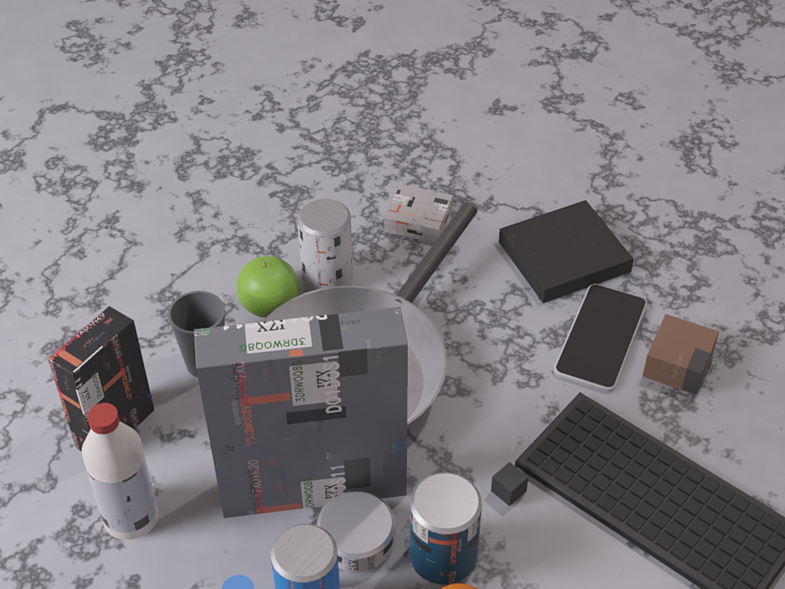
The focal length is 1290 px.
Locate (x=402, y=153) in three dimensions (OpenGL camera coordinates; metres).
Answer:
(0.014, 0.202, -1.849)

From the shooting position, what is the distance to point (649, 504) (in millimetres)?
1434

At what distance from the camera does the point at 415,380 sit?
1.565 m

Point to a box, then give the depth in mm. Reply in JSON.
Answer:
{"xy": [102, 373], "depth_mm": 1415}

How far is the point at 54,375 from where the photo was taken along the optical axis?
1.402 metres

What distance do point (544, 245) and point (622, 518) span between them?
41.2cm

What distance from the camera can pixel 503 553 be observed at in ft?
4.623

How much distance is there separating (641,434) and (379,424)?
0.334 m

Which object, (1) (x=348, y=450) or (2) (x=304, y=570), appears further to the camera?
(1) (x=348, y=450)

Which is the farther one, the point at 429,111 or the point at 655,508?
the point at 429,111

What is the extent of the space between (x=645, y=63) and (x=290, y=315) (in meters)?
0.748

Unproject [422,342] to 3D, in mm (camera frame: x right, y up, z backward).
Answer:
(36, -59, -1584)

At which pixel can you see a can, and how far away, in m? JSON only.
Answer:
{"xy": [325, 245], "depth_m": 1.582}

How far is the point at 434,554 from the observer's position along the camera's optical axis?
1337 mm

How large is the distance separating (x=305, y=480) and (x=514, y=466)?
9.30 inches

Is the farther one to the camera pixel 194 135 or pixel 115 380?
pixel 194 135

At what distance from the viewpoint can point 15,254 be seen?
1716mm

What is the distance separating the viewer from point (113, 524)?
140.1 centimetres

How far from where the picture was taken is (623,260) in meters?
1.669
